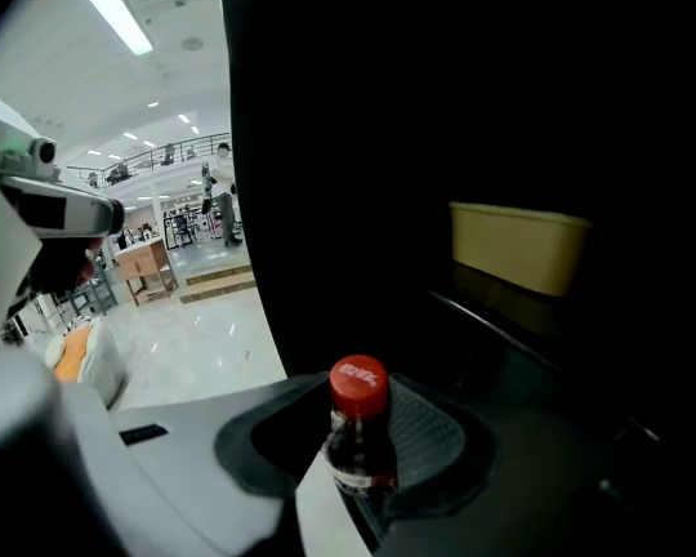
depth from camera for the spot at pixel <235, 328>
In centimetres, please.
It's about 157.5 cm away.

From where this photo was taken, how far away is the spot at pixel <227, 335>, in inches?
The camera is 58.2 in from the spot at pixel <227, 335>.

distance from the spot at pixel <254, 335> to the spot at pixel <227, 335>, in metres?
0.259 m or so.

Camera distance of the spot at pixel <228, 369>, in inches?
It's 45.2 in away.

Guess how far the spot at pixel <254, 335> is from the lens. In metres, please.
I'd estimate 1.477 m.

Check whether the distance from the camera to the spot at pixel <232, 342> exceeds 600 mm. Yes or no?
Yes

